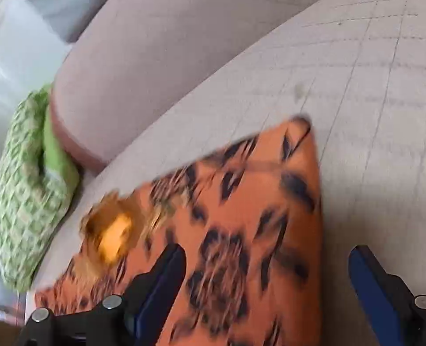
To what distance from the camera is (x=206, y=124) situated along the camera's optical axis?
32.5 centimetres

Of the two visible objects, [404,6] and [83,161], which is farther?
[83,161]

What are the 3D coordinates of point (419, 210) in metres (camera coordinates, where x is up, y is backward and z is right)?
(-0.022, -0.118, 0.113)

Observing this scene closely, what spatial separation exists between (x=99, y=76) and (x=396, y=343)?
0.496 m

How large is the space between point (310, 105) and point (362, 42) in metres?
0.086

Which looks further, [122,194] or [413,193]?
[122,194]

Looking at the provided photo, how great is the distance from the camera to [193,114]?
361 millimetres

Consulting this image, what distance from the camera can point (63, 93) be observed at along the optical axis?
0.478 metres

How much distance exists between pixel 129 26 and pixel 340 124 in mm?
351

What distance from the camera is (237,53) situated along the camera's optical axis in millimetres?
358

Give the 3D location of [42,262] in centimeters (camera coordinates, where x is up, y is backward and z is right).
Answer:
(-23.8, -60.8, -47.6)

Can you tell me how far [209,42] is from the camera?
1.164ft

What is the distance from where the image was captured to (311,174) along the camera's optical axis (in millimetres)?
168

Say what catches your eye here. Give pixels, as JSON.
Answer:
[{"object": "garment", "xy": [223, 259]}]

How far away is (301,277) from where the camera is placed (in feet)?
0.436

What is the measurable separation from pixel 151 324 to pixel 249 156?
15.4 centimetres

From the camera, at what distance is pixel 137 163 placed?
1.382 ft

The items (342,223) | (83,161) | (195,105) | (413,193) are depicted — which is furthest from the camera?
(83,161)
